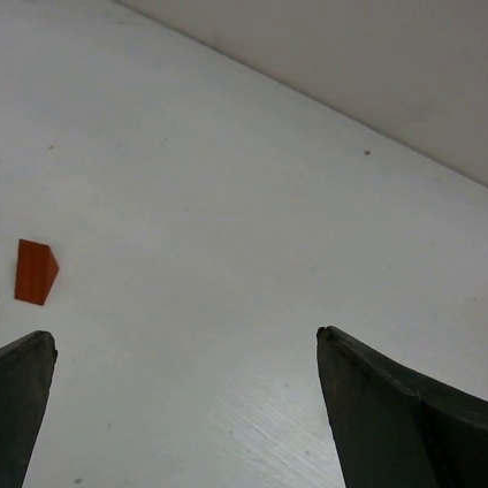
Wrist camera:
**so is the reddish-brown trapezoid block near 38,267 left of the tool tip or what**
Yes

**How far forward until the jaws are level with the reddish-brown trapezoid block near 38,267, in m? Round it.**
About 0.19 m

